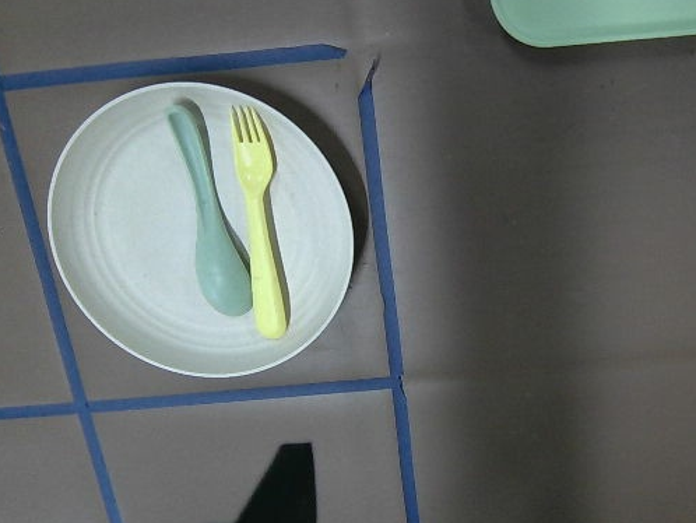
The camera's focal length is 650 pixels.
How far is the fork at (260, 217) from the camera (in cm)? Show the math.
Real size ≈ 16.0 cm
Opposite edges: (246, 106), (277, 338)
Size in the image = √((277 − 246)² + (338 − 106)²) = 234 px
Depth = focal length × real size / size in the image = 650 × 16.0 / 234 = 44.4 cm
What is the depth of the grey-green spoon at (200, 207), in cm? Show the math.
Real size ≈ 14.7 cm
Opposite edges: (168, 111), (236, 315)
Size in the image = √((236 − 168)² + (315 − 111)²) = 215 px
Depth = focal length × real size / size in the image = 650 × 14.7 / 215 = 44.4 cm
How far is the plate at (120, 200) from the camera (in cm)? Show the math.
Real size ≈ 20.2 cm
Opposite edges: (88, 118), (311, 340)
Size in the image = √((311 − 88)² + (340 − 118)²) = 315 px
Depth = focal length × real size / size in the image = 650 × 20.2 / 315 = 41.7 cm
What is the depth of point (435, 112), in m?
0.429
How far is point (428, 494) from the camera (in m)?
0.514
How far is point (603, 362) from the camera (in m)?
0.481
